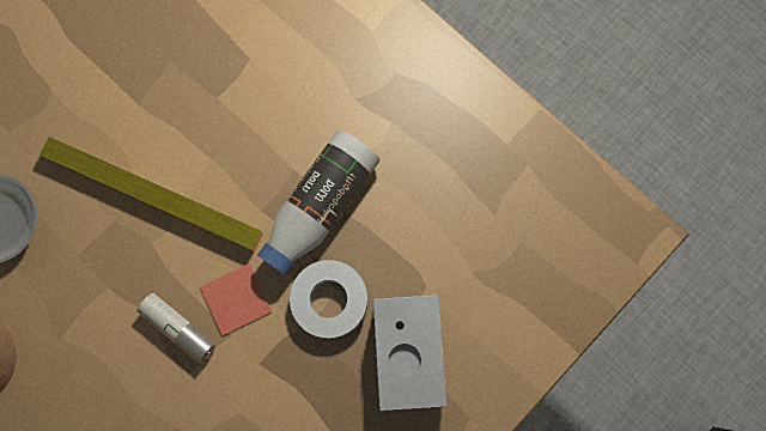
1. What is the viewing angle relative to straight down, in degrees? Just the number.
10
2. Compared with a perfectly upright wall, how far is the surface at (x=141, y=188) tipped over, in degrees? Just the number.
90
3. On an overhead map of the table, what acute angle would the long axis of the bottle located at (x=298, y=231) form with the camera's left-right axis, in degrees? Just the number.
55
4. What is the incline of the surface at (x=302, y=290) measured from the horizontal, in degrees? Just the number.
0
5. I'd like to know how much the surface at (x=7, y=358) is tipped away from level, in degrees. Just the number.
85
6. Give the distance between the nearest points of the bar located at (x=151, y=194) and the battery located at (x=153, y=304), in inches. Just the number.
3
